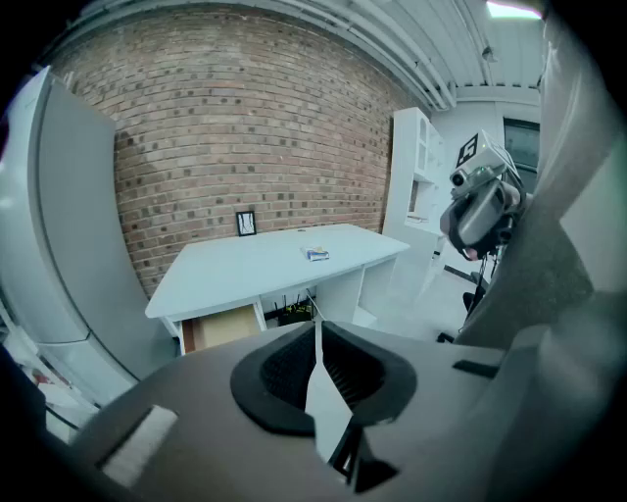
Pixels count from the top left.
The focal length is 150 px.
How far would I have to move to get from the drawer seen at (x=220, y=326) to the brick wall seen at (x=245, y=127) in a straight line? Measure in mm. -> 1046 mm
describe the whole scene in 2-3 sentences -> A fisheye view of a room with a white table against a brick wall, with a drawer open at its left end. A small box-like packet and a black-framed picture are on the table. There's a tall grey cabinet or fridge on the left, a white shelving unit to the right, and what looks like robot hardware at the far right.
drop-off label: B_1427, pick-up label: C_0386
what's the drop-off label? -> B_1427
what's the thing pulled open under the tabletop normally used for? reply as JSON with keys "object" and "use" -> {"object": "drawer", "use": "storing small items"}
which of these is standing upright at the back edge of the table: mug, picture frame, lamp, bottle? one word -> frame
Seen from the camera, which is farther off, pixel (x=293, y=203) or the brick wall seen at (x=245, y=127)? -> pixel (x=293, y=203)
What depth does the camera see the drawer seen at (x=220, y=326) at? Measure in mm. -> 506 mm
